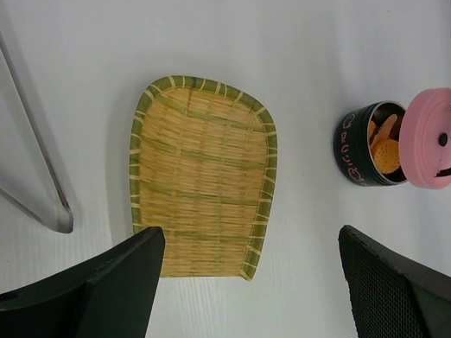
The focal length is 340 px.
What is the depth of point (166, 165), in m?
0.352
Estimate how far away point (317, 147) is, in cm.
48.0
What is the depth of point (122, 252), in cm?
11.1
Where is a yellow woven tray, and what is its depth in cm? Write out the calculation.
Pixel: (202, 170)
Edges: (198, 275), (206, 79)
Span in pixels = sqrt((206 - 198)**2 + (275 - 79)**2) = 196 px
Real span ~ 20.5 cm
Distance from the camera = focal length * real span / span in pixels = 340 * 20.5 / 196 = 35.6 cm
